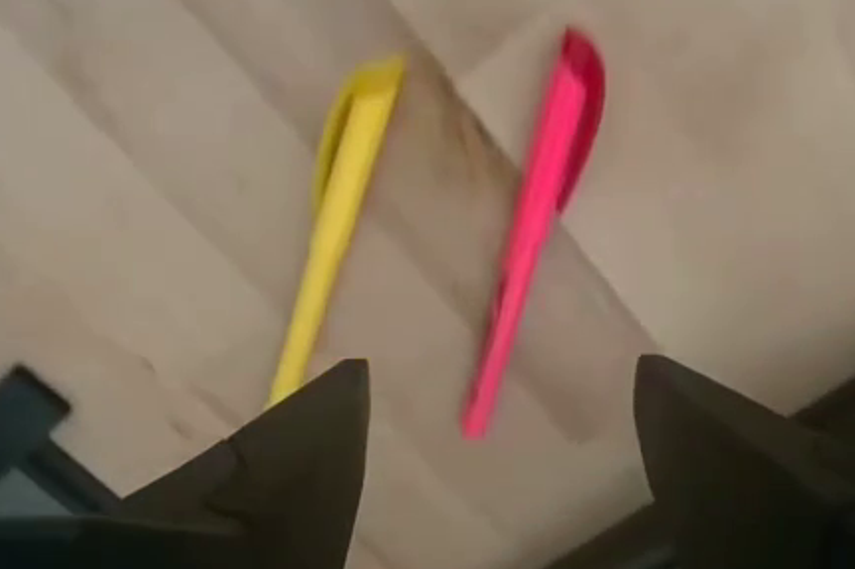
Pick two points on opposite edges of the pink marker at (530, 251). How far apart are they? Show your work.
True span ≈ 13.6 cm
Edge pixels: (476, 437), (592, 44)
Span in pixels = √((592 − 476)² + (437 − 44)²) = 410 px
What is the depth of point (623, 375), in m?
0.23
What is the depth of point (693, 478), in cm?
8.5
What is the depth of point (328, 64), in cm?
19.2
